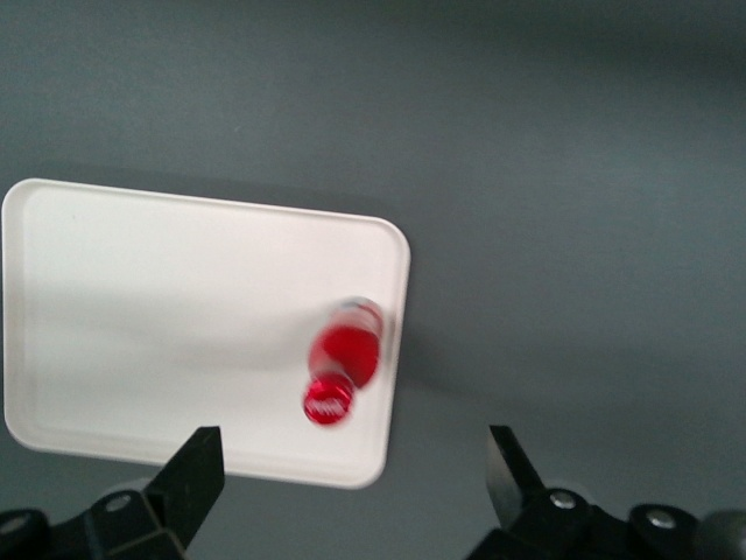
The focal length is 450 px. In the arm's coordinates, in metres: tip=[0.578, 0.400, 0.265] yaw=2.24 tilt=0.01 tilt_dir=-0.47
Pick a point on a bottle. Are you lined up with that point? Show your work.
Bottle: pixel (345, 349)
Where the gripper would land: (372, 297)
Offset right in the picture ~ -0.016 m
Offset up in the picture ~ -0.013 m
Picture right, in the arm's axes = (cos(yaw), sin(yaw)) = (cos(2.24), sin(2.24)) = (-0.620, 0.784)
Picture up, in the arm's axes = (-sin(yaw), cos(yaw)) = (-0.784, -0.620)
Move = offset right * picture right + offset up * picture up = -0.016 * (-0.620, 0.784) + (-0.013) * (-0.784, -0.620) = (0.020, -0.004) m
Target = tip + move = (0.578, 0.400) + (0.020, -0.004) = (0.598, 0.396) m
Distance to move = sqrt(0.020**2 + (-0.004)**2) = 0.02040 m
Lined up (within 0.02 m)? 0.02040 >= 0.02, so no
